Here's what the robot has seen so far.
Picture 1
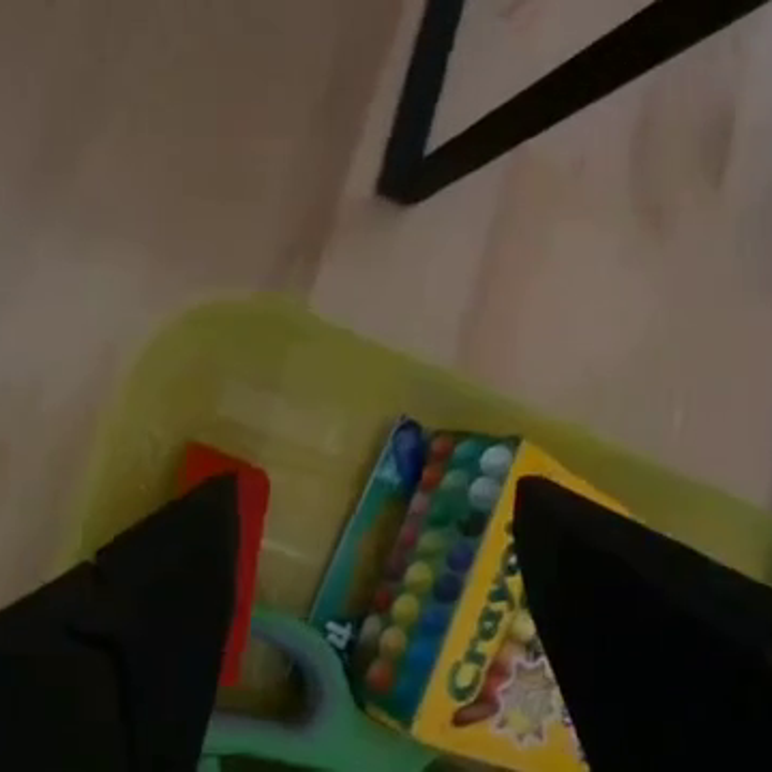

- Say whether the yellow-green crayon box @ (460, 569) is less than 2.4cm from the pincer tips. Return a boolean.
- false
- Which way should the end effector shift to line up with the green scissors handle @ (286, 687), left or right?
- left
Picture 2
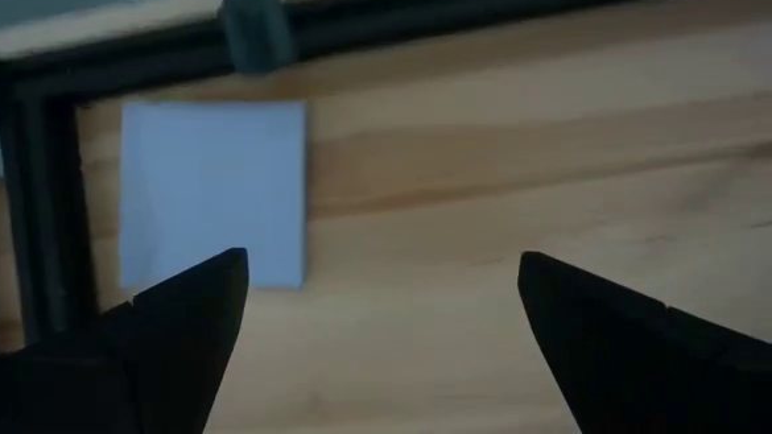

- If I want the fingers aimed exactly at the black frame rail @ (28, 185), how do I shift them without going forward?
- 14.1cm left, 0.3cm up
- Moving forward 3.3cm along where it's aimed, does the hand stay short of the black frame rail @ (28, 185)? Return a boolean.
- true
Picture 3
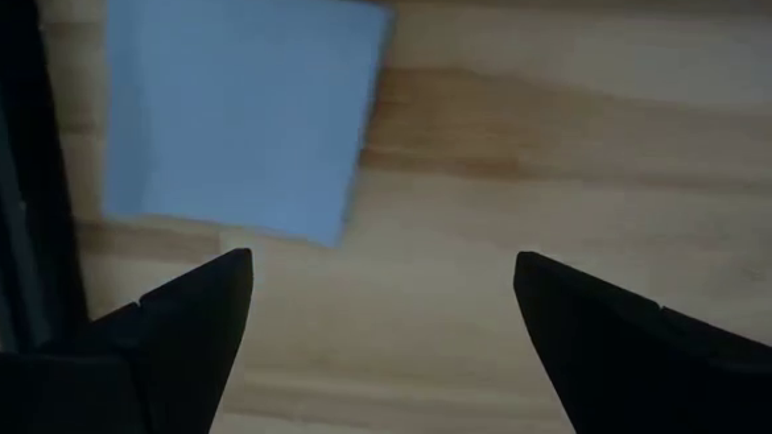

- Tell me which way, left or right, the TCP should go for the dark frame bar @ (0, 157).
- left
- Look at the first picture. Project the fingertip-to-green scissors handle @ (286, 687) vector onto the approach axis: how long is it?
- approximately 3.7cm
